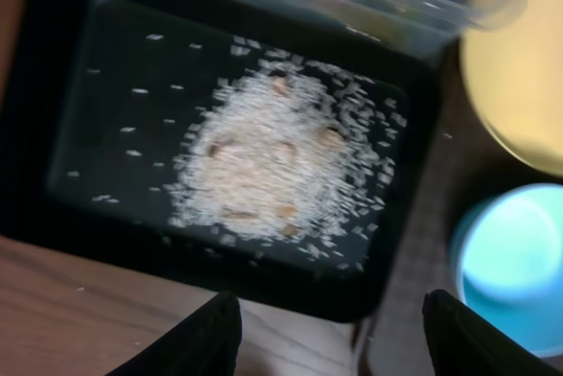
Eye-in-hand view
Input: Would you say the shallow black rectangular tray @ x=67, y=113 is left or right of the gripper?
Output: left
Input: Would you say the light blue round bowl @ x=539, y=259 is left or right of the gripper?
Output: right
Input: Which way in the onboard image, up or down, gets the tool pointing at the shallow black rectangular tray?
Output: up
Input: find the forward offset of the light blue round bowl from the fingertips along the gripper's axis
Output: 15.5 centimeters
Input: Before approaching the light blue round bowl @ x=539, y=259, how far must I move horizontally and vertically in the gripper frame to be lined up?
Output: right 17.5 centimeters, down 10.3 centimeters
